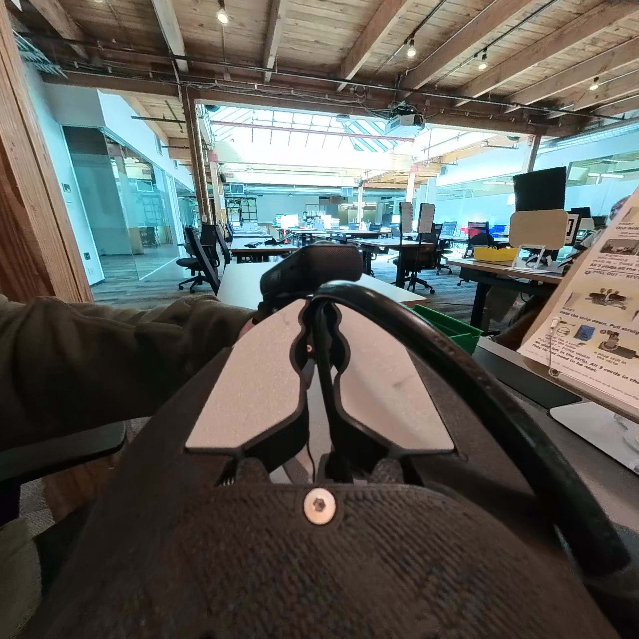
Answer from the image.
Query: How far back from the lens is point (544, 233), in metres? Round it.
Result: Roughly 1.66 metres.
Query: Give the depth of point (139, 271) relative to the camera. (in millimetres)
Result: Roughly 4953 millimetres.
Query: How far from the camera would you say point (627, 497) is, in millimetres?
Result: Roughly 326 millimetres.
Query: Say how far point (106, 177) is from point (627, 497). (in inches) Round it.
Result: Roughly 237 inches.
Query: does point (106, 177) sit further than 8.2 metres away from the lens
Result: No.
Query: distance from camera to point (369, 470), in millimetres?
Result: Roughly 72 millimetres.
